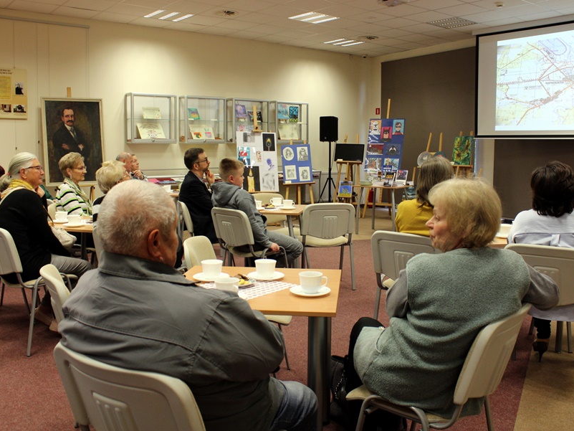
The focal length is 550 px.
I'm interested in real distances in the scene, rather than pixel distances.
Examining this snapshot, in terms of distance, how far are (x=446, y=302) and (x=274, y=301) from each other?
751 mm

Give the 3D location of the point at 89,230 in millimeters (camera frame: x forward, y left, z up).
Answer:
(4366, 1552, -118)

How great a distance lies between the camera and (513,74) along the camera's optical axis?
28.8ft

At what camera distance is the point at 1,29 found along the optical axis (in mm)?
7591

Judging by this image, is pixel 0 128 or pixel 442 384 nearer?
pixel 442 384

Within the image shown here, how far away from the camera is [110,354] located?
1.40 metres

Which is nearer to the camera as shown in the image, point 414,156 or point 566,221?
point 566,221

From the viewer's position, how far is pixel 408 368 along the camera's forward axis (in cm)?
185

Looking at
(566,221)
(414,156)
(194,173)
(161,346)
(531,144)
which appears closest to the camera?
(161,346)

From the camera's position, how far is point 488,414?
7.60ft

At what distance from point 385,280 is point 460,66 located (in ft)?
24.8

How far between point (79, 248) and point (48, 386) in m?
2.07

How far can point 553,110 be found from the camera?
8.40 meters

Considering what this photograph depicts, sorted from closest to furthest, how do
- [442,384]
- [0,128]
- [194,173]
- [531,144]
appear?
[442,384] → [194,173] → [0,128] → [531,144]

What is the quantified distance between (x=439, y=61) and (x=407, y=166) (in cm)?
212

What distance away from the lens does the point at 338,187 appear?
10094mm

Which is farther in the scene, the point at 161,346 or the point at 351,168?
the point at 351,168

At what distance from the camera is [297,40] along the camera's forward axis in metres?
10.1

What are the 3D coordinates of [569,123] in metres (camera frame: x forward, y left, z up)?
(8.26, -4.20, 1.37)

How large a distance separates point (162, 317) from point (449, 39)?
979cm

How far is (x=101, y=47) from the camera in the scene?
8.40 m

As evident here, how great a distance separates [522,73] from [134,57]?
6079mm

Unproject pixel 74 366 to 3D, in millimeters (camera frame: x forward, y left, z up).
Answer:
(1463, 562, -399)
